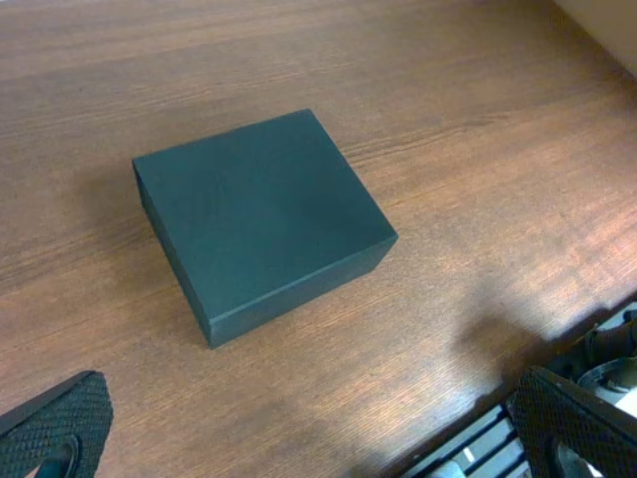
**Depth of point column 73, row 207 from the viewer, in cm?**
45.6

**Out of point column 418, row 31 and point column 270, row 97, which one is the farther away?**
point column 418, row 31

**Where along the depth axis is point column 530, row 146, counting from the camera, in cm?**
67.8

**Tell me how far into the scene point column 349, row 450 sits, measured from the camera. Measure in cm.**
40.5

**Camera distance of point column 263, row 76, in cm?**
61.4

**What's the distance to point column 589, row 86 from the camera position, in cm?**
80.1

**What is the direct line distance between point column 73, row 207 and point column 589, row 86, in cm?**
87.9

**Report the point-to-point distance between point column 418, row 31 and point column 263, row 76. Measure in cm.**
32.1

